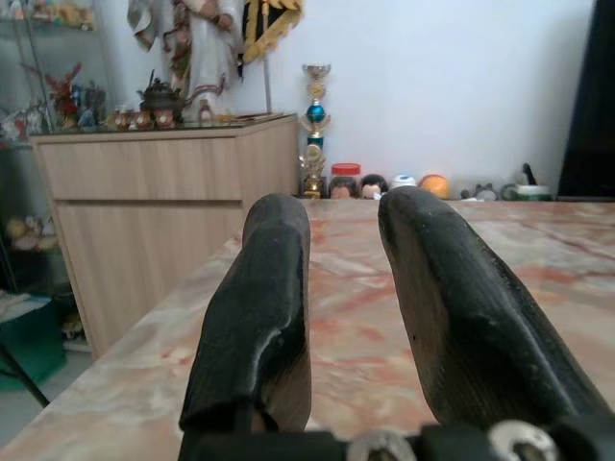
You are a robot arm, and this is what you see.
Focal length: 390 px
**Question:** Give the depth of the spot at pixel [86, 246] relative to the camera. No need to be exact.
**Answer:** approx. 1061 millimetres

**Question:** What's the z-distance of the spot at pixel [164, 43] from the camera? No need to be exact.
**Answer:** approx. 984 millimetres

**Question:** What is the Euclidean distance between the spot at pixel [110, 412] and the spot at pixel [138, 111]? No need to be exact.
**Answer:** approx. 838 millimetres

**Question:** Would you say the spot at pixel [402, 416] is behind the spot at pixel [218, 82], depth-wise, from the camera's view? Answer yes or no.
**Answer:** no

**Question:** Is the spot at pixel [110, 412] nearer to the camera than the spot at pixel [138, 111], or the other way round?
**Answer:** the spot at pixel [110, 412]

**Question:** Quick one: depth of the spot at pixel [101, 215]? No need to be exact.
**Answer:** approx. 1014 millimetres

